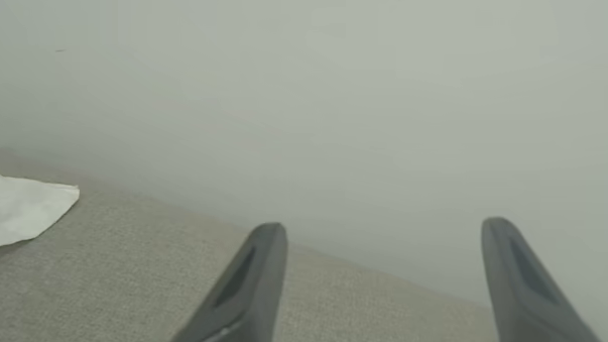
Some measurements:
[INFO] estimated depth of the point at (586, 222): 60.5 centimeters
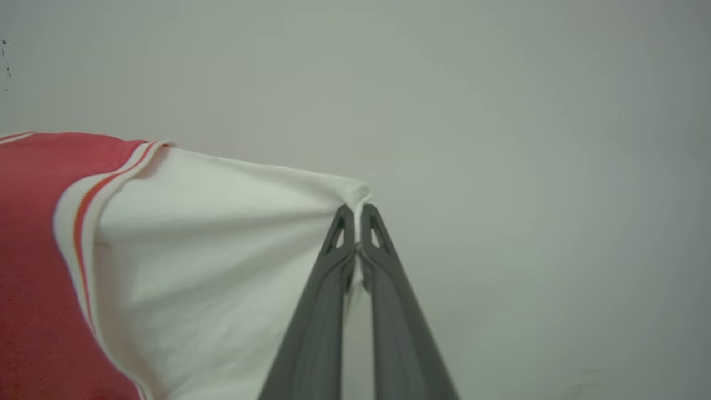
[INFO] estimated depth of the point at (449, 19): 26.5 centimeters
